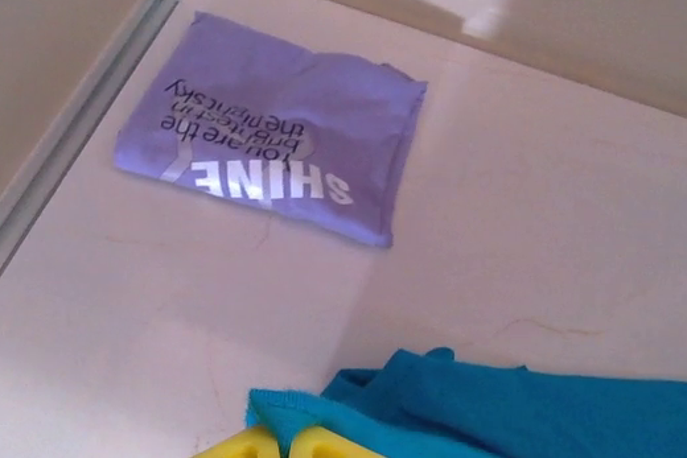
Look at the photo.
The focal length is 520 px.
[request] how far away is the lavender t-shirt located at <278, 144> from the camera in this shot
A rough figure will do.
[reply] By my estimate, the lavender t-shirt located at <278, 144> is 0.44 m from the camera.
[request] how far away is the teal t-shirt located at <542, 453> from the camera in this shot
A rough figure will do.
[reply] By my estimate, the teal t-shirt located at <542, 453> is 0.35 m from the camera.
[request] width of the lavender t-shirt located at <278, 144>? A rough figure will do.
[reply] The lavender t-shirt located at <278, 144> is approximately 0.24 m in width.
